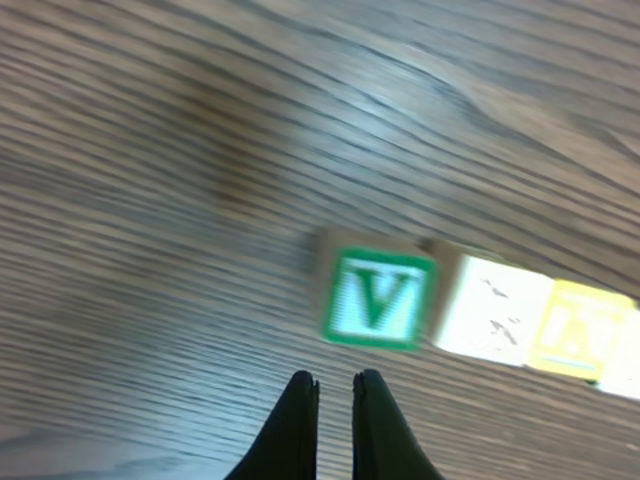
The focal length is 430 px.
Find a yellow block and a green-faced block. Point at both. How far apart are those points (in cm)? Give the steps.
Yellow block: at (587, 314), depth ≈ 13.5 cm
Green-faced block: at (379, 284), depth ≈ 12.4 cm
Offset across the image ≈ 6.8 cm
Depth offset = 13.5 - 12.4 = 1.1 cm
Distance = sqrt(offset across the image^2 + depth offset^2) = sqrt(6.8^2 + 1.1^2) = 6.9 cm
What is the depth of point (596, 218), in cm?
16.2
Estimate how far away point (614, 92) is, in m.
0.153
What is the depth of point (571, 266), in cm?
16.5
